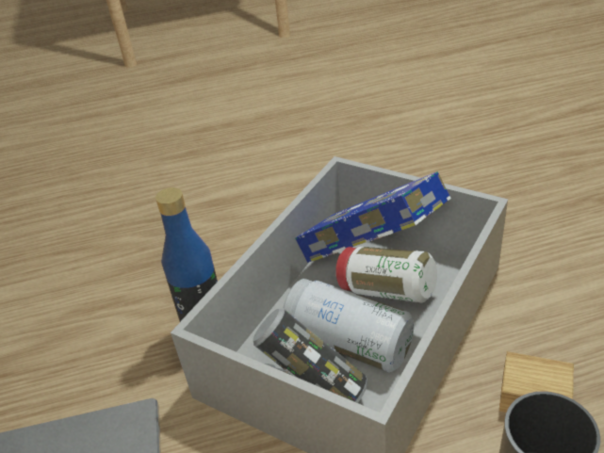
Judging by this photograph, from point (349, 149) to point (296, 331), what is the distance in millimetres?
549

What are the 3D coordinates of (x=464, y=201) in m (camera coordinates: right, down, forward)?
(0.219, -0.034, 0.874)

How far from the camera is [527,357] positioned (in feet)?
2.456

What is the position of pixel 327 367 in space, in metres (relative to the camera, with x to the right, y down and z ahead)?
(0.028, 0.157, 0.720)

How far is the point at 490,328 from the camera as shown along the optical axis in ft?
2.745

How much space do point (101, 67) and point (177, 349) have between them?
1036mm

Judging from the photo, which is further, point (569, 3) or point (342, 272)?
point (569, 3)

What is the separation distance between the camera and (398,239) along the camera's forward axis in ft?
3.224

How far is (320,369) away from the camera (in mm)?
718

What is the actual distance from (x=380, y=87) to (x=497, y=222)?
2.025ft

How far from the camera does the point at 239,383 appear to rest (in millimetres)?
709

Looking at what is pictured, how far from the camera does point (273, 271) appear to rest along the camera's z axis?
0.873 m

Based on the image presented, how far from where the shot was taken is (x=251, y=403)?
28.49 inches

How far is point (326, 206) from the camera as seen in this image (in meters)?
0.963

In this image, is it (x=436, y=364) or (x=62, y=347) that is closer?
(x=436, y=364)

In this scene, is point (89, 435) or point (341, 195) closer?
point (89, 435)

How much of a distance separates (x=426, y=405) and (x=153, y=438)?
0.315 metres
